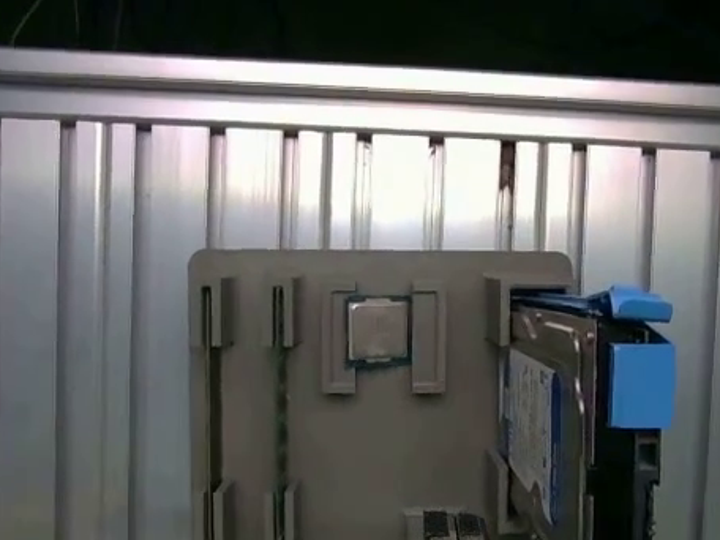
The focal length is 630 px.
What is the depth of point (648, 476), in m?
0.20
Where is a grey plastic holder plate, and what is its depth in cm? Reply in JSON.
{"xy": [389, 441], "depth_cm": 34.1}
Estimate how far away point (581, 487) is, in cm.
20.1
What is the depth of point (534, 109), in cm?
34.8
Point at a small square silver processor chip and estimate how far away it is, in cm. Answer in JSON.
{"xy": [378, 321], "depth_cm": 33.0}
